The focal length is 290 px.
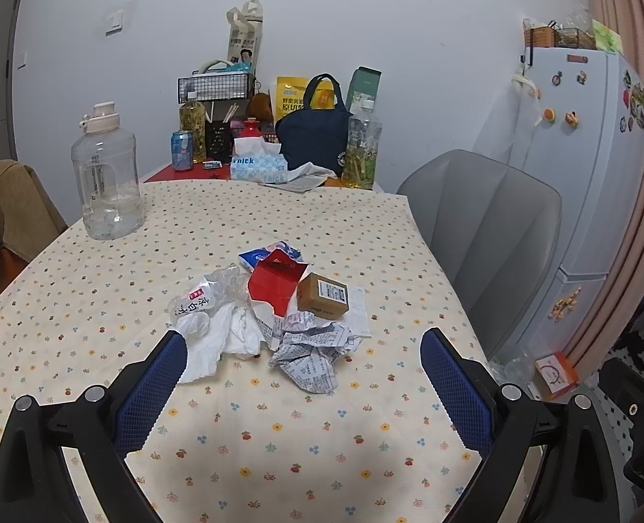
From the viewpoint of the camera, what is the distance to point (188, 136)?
70.9 cm

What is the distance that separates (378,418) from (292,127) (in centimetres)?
73.1

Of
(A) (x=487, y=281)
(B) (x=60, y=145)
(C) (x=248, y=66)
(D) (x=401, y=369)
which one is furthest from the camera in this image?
(B) (x=60, y=145)

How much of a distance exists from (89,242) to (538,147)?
4.790 ft

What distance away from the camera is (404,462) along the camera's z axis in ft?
0.619

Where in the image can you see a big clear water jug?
(109, 183)

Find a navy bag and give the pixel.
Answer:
(314, 141)

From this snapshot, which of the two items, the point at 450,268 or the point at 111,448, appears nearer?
the point at 111,448

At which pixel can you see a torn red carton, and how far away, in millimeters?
(276,281), 299 millimeters

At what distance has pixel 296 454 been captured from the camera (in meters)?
0.190

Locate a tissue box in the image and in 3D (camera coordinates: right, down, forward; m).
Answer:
[259, 167], at (-0.146, -0.224, 0.663)

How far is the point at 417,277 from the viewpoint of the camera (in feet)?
1.371

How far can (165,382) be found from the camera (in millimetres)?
85

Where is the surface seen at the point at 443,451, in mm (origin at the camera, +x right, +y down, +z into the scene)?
(105, 161, 196)

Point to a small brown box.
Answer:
[322,297]

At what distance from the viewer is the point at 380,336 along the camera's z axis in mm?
313

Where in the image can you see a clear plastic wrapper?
(207, 296)

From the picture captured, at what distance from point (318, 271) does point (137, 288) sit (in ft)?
0.803

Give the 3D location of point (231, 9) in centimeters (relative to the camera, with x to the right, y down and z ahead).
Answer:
(-25.9, -76.3, 61.3)

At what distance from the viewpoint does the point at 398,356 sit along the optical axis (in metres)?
0.288

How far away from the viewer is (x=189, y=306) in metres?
0.252

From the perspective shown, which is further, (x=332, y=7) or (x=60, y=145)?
(x=60, y=145)

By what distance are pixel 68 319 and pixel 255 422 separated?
10.04 inches
